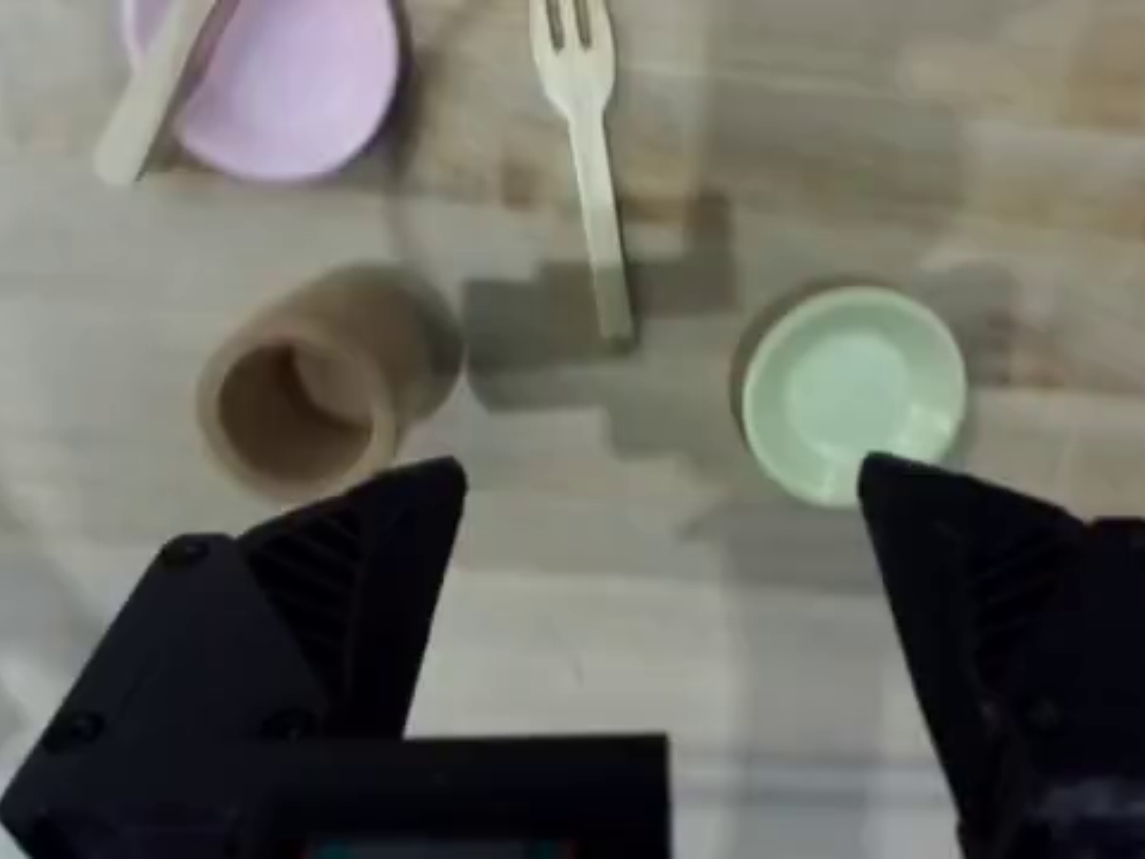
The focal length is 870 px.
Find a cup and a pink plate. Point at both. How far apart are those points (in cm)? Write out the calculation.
Cup: pixel (318, 382), depth ≈ 29.9 cm
Pink plate: pixel (287, 108), depth ≈ 27.0 cm
Offset in the image plane ≈ 8.4 cm
Depth offset = 29.9 - 27.0 = 2.9 cm
Total distance = √(offset in the image plane² + depth offset²) = √(8.4² + 2.9²) = 8.9 cm
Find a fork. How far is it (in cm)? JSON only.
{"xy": [588, 44], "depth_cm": 27.1}
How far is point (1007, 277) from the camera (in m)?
0.307
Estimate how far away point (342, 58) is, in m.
0.265
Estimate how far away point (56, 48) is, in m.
0.266
